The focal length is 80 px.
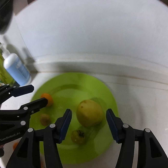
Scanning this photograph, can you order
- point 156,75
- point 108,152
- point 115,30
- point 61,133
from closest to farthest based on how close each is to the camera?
point 61,133
point 108,152
point 115,30
point 156,75

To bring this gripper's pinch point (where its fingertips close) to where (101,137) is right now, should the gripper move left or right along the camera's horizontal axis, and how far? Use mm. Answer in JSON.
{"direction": "right", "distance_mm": 22}

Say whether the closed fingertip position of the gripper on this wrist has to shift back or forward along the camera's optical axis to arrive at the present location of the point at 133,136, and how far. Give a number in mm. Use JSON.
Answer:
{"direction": "back", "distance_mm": 75}

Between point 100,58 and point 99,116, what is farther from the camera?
point 100,58

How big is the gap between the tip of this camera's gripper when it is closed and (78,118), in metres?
0.025

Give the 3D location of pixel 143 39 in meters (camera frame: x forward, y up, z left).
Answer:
(0.124, 0.106, -0.135)

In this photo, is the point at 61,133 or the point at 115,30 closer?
the point at 61,133

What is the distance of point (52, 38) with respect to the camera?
0.579ft

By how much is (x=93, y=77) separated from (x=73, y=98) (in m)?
0.071

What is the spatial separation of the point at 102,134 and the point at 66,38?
0.228 meters

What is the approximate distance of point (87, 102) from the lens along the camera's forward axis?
13.1cm

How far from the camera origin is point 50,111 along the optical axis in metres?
0.173

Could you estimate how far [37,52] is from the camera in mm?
218

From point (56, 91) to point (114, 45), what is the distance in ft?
0.612

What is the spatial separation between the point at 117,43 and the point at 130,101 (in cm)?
14.3

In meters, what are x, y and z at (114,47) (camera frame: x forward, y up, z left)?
(0.170, 0.089, -0.073)

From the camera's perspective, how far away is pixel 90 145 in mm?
115

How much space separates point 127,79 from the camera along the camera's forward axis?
208 millimetres

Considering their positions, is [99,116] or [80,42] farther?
[80,42]

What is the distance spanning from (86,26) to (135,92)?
0.669ft

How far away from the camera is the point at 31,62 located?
0.253 metres

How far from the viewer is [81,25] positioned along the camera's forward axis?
14.1 cm

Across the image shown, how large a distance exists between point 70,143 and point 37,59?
0.910 feet

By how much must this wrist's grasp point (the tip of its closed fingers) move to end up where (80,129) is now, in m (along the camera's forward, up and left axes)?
(0.016, -0.047, 0.017)

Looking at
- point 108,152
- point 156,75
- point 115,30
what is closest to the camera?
point 108,152

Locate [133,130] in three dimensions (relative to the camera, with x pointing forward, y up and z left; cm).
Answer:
(6.0, -4.7, -5.0)

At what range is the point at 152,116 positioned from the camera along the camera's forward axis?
132 mm
